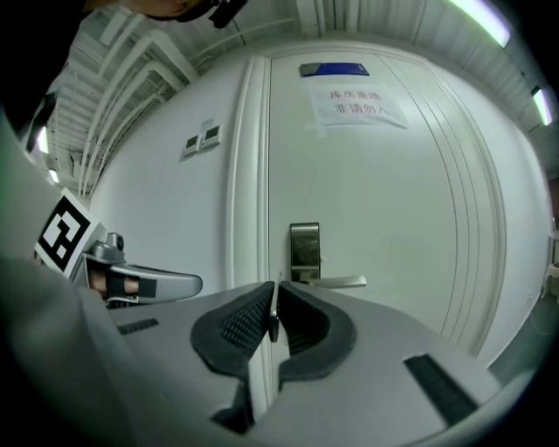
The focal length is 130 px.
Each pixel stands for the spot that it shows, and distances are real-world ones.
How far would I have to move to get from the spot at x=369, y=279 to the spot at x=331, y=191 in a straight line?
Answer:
23.5 centimeters or so.
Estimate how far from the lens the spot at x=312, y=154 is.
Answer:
About 33.0 centimeters.
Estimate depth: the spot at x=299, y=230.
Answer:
Depth: 31.2 centimeters.
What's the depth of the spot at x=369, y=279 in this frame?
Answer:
It's roughly 26.2 centimeters from the lens.
